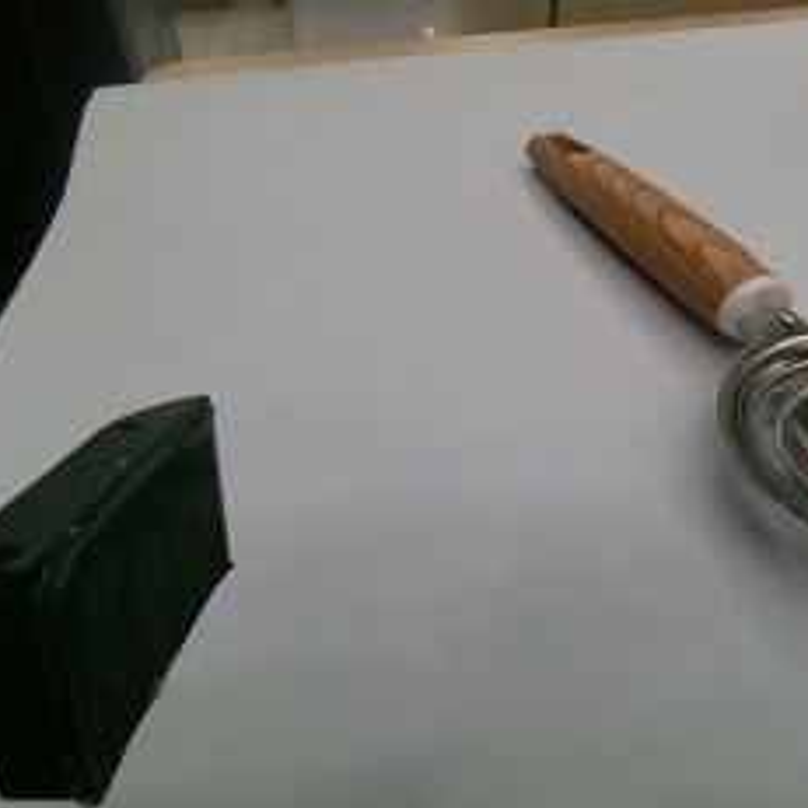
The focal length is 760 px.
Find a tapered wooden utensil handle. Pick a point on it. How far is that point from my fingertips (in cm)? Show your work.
Where the fingertips would meet: pixel (542, 434), depth ≈ 11.2 cm
Tapered wooden utensil handle: pixel (694, 260), depth ≈ 19.5 cm
Ahead = object depth − fingertip depth = 19.5 − 11.2 = 8.3 cm
Right of the fingertips ≈ 4.7 cm
Down from the fingertips ≈ -4.3 cm
Distance = √(ahead² + right² + down²) = √(8.3² + 4.7² + (-4.3)²) = 10.5 cm
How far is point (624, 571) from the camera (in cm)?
15.0
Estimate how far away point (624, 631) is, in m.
0.140
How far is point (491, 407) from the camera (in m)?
0.185
